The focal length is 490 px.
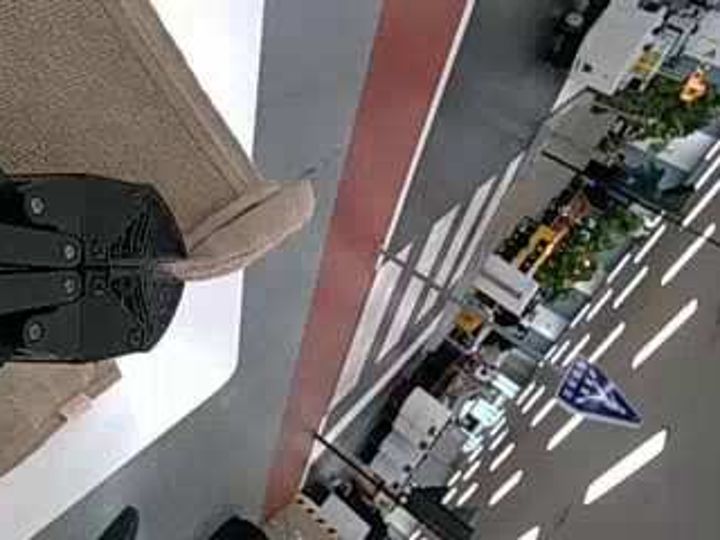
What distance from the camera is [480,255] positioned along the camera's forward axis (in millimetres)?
7531

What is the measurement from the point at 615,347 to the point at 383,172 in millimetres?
6724

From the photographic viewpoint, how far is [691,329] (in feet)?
18.449

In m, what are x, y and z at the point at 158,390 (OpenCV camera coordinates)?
(-0.272, 0.163, 0.649)

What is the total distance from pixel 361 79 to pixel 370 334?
3250mm

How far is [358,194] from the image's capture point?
2918 millimetres

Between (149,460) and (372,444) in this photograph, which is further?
(372,444)

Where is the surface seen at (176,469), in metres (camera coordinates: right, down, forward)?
(-1.127, 1.222, 2.949)

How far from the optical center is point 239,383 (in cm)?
301.6

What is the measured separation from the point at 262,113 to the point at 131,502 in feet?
7.546

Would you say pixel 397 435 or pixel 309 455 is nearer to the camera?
pixel 309 455

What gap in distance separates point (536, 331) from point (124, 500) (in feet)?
39.486

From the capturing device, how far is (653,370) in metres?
5.909

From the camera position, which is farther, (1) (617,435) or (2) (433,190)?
(1) (617,435)

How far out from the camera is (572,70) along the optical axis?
4.370 m

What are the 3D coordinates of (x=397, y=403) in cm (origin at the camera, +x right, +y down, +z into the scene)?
(66.7, 243.7, 890.7)

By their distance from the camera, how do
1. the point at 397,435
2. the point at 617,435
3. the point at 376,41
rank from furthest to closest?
the point at 397,435 > the point at 617,435 > the point at 376,41

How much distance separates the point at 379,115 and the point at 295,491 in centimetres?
573.8

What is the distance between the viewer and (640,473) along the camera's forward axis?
4513mm

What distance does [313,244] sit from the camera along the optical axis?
2.766m

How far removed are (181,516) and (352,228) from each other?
2430 mm

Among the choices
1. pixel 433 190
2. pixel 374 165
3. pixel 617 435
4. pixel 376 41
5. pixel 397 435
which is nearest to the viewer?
pixel 376 41

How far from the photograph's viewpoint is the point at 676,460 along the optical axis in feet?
13.358
